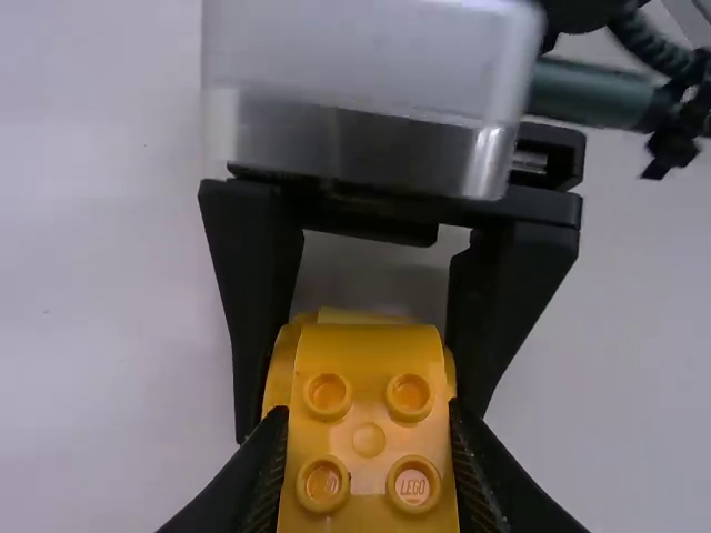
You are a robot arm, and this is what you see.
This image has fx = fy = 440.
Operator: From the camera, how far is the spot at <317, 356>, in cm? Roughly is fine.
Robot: 9 centimetres
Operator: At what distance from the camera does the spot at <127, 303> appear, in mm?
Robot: 167 millimetres
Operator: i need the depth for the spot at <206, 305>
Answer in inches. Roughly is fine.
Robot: 7 inches
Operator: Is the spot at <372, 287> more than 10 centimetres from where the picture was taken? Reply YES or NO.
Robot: YES
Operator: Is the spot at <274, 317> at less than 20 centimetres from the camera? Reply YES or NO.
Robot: YES
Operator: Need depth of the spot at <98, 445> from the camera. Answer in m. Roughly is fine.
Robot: 0.14 metres
